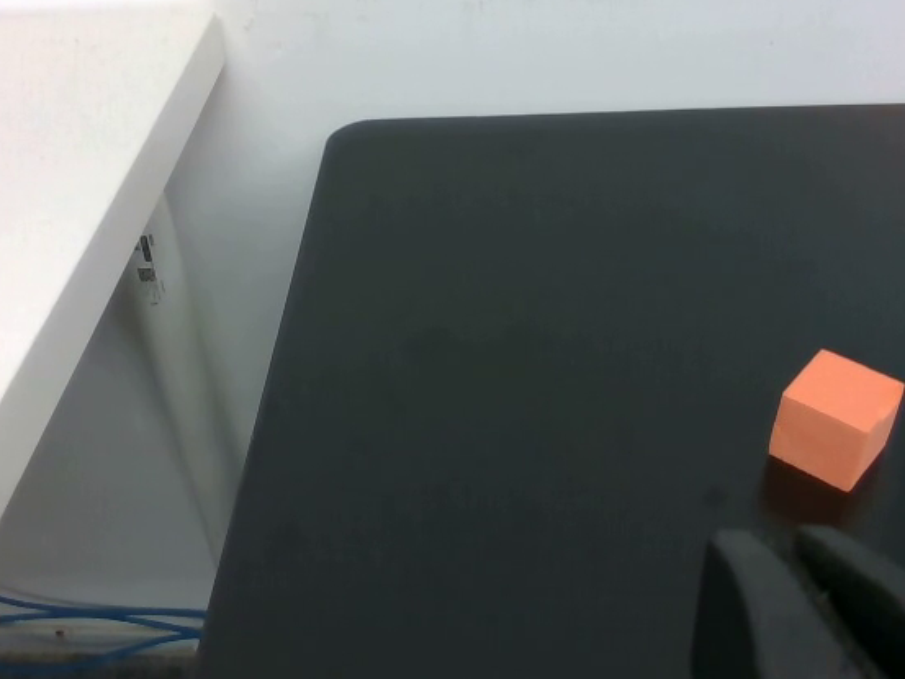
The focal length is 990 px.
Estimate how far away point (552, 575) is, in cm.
36.3
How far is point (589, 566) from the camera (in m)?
0.365
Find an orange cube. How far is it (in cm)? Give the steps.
Pixel: (837, 416)
Edge pixels: (808, 471), (861, 366)
Size in the image = √((861 - 808)² + (471 - 366)²) = 118 px
Real size ≈ 4.6 cm
Depth = focal length × real size / size in the image = 990 × 4.6 / 118 = 38.6 cm
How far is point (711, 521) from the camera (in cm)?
37.7
